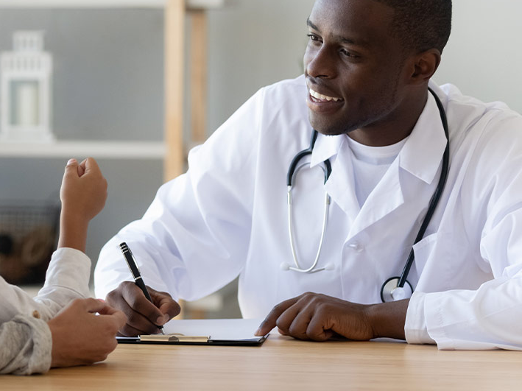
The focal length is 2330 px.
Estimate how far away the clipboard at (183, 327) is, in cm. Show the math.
Opposite edges: (117, 337), (266, 337)
Physical size ~ 21.7 cm
Apparent size = 266 - 117 = 149 px
Distance from the camera = focal length * physical size / apparent size = 2330 * 21.7 / 149 = 339.3 cm
